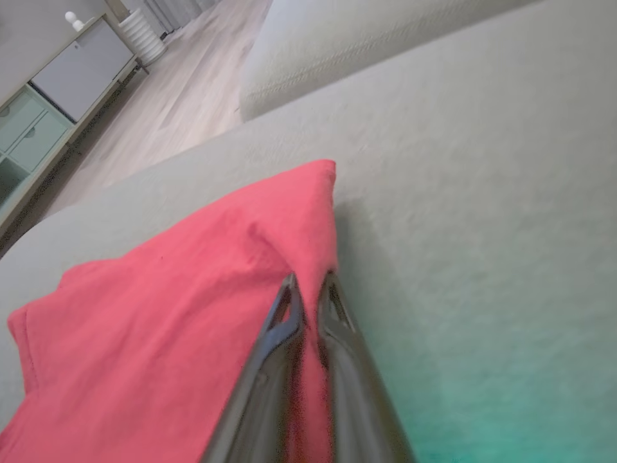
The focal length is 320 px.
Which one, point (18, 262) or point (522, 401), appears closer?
point (522, 401)

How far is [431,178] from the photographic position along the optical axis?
0.16 metres

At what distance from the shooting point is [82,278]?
20.2 centimetres

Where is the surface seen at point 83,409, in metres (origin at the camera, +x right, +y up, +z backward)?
(-0.105, -0.083, -0.138)

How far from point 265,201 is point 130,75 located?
3362 mm

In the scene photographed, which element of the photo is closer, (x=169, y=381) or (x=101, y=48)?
(x=169, y=381)

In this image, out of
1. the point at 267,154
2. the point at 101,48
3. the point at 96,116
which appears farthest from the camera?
the point at 96,116

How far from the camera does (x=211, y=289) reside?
14.0 centimetres

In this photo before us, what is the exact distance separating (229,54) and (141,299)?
2.06 meters

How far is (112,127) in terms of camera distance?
219.9 centimetres

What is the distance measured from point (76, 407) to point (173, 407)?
0.215 feet

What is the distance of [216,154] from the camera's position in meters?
0.31

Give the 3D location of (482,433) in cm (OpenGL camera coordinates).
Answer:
(5.6, -6.4, -9.4)

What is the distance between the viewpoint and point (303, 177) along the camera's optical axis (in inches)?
6.32

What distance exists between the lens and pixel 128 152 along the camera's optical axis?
1.71 m

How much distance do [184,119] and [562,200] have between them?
1722 mm

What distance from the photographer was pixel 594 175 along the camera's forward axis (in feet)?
0.42

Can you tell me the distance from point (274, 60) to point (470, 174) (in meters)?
0.41

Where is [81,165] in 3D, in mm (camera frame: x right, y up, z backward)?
(-1426, 415, -1993)

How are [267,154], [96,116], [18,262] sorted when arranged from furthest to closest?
1. [96,116]
2. [18,262]
3. [267,154]

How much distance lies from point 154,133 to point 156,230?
167.3 centimetres

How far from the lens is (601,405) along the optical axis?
3.41 inches

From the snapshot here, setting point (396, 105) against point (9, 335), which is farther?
point (9, 335)
